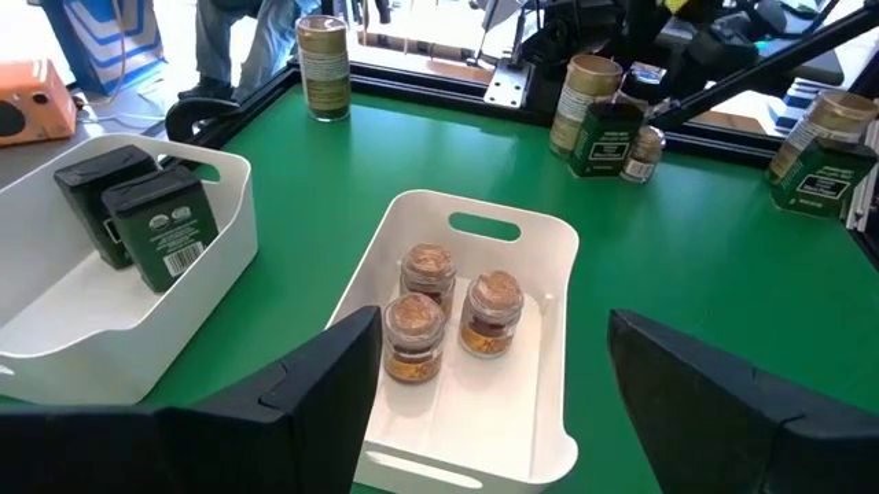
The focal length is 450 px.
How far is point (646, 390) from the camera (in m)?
0.088
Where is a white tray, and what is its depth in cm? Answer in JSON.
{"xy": [464, 432], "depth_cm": 28.8}
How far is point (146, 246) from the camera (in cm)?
31.6
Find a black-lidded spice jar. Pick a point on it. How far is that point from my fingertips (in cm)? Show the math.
Where the fingertips would meet: at (484, 329), depth ≈ 11.0 cm
Black-lidded spice jar: at (429, 266), depth ≈ 31.1 cm
Forward = object depth - fingertip depth = 31.1 - 11.0 = 20.1 cm
Right of the fingertips ≈ -2.0 cm
Down from the fingertips ≈ -0.9 cm
Distance = √(forward² + right² + down²) = √(20.1² + (-2.0)² + (-0.9)²) = 20.2 cm
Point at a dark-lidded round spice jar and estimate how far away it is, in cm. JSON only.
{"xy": [496, 299], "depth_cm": 29.5}
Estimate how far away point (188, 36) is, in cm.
277.1
